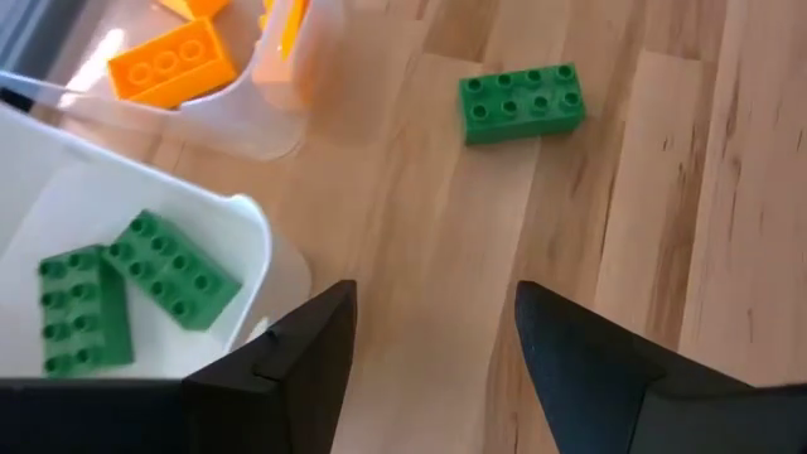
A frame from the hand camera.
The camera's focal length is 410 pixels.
If the arm adds an item to the left end of the row formed by the green block seen at column 522, row 105 and the orange block seen at column 178, row 67, which one does it go next to, the green block seen at column 522, row 105 or the orange block seen at column 178, row 67?
A. the orange block
B. the green block
A
If a crop box centered on the orange block seen at column 178, row 67 were slid until it was centered on the green block seen at column 522, row 105, would it slide right or left?
A. right
B. left
A
